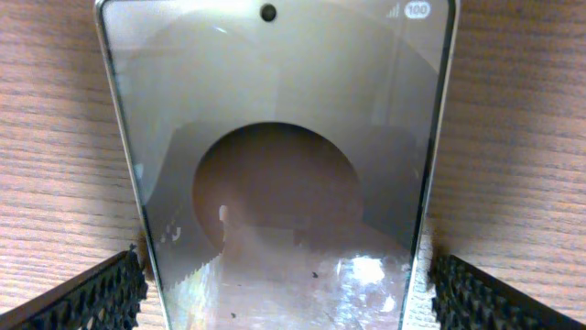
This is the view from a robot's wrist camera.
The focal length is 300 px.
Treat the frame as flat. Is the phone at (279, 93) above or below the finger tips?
above
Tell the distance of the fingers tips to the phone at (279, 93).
0.056 meters
